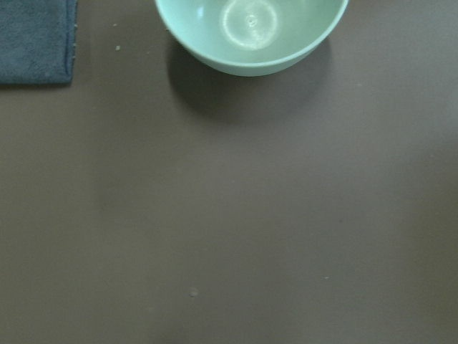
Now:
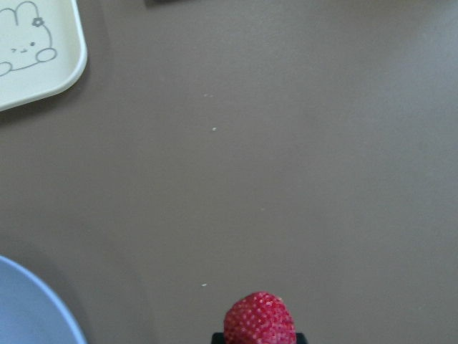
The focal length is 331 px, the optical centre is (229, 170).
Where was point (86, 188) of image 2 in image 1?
out of view
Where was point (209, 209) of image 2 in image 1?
out of view
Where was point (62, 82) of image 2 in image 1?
out of view
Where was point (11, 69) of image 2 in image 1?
out of view
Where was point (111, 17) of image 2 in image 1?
out of view
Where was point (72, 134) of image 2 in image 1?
out of view
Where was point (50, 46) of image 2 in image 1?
out of view
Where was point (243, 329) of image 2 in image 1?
out of view
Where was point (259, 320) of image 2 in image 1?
out of view
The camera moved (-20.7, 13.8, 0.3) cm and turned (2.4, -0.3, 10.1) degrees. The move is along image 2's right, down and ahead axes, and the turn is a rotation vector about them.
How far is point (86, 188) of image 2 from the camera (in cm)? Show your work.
Same point in image 1: out of view, so can't triangulate
Depth ≈ 26.3 cm
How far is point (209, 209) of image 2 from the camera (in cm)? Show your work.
Same point in image 1: out of view, so can't triangulate
Depth ≈ 25.1 cm
